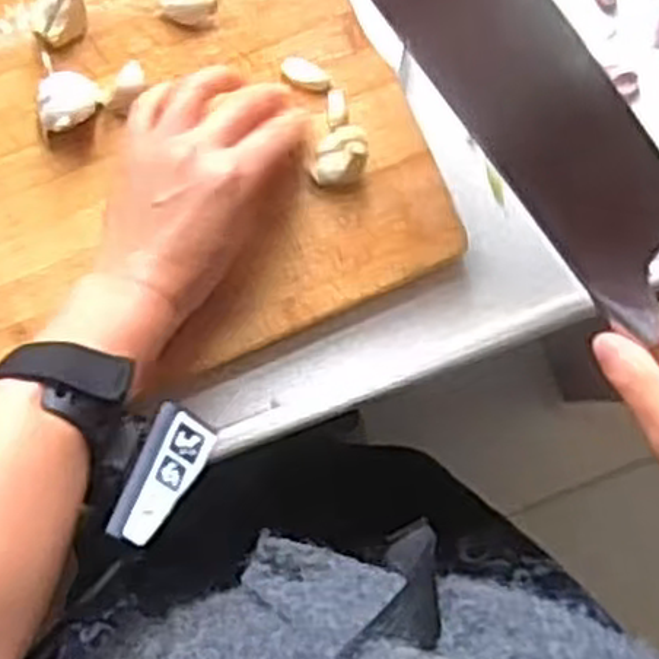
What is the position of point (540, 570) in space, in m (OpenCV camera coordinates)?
(0.127, 0.148, 0.674)

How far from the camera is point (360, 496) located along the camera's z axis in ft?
3.08

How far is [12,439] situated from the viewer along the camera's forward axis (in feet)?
1.26

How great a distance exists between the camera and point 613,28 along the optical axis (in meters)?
0.59

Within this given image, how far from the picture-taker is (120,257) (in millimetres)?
479

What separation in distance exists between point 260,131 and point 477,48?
110 millimetres

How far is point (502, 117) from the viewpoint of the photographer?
0.45m

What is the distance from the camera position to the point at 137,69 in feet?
1.72

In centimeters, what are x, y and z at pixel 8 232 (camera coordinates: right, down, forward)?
(-17.0, -5.1, 51.7)

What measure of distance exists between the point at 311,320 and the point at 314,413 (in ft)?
0.16

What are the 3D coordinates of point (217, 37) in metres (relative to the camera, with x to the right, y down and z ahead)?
(-0.060, -0.159, 0.541)

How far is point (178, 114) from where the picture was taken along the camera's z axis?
1.629ft

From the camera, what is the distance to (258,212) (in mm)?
513

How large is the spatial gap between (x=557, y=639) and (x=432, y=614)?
5.0 cm

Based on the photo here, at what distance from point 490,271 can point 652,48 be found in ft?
0.51

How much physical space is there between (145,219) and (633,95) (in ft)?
0.94

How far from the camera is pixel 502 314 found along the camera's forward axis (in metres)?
0.58
